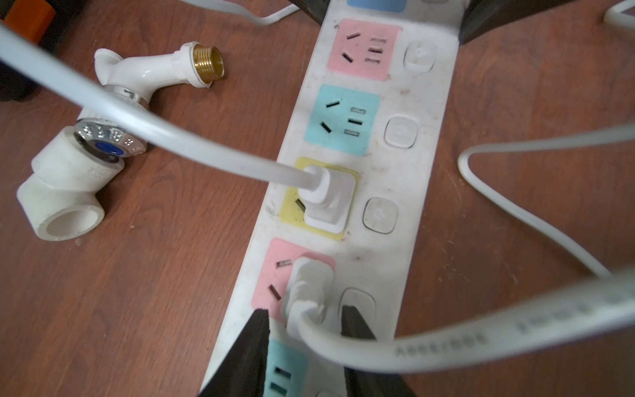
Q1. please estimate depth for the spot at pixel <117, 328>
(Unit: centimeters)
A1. 14.6 centimeters

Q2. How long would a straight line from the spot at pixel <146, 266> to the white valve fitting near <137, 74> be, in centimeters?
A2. 12.6 centimeters

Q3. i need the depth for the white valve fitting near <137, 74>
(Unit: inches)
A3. 6.2 inches

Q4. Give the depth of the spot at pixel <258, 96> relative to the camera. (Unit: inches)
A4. 6.4 inches

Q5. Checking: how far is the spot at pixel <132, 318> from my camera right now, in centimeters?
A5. 14.6 centimeters

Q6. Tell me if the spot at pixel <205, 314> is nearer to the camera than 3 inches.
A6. No

